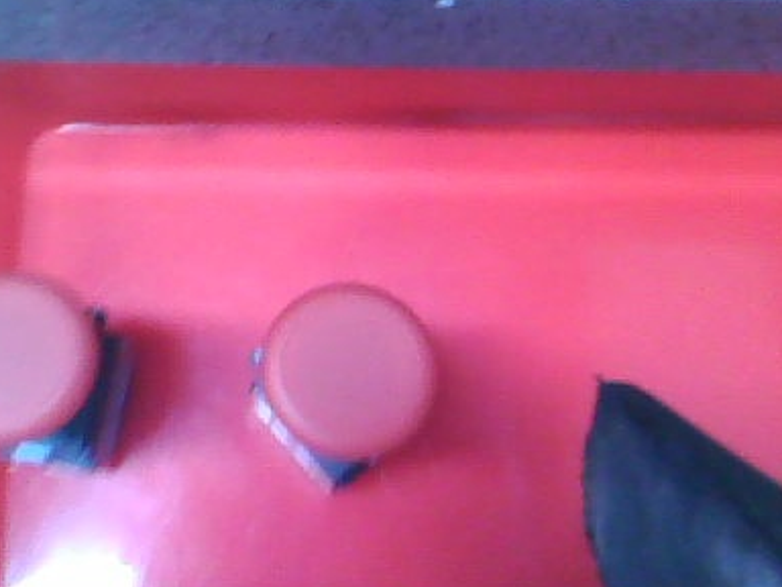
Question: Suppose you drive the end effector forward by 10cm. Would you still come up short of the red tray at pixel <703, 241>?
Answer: yes

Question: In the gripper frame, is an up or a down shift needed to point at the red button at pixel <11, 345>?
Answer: down

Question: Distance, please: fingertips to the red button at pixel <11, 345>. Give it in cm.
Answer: 11.2cm

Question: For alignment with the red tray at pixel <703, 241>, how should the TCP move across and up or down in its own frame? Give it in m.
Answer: 0.127m to the right; 0.047m down

